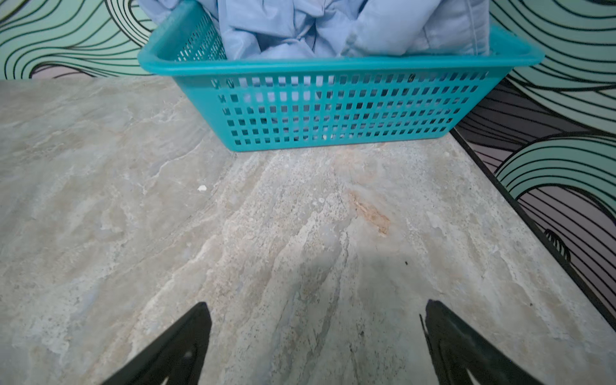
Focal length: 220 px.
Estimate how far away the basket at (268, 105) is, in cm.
20.2
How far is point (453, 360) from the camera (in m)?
0.077
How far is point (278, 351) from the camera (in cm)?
14.2
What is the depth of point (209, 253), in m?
0.181
